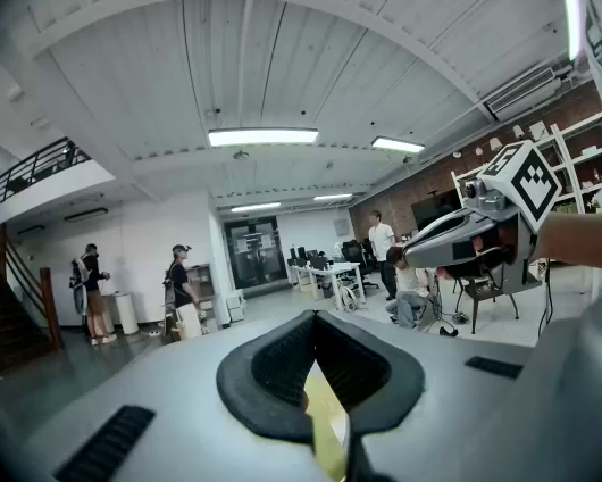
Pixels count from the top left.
Compared with the point at <426, 201>, is the point at <300, 86> closer to the camera? yes
Compared with the point at <365, 294>, is the point at <326, 114> closer to the camera? yes
Compared with the point at <239, 293>, is the point at <439, 265> closer to the camera? yes
How far away from the viewer does the point at <251, 144> sit? Answer in meters. Digits only. 2.3
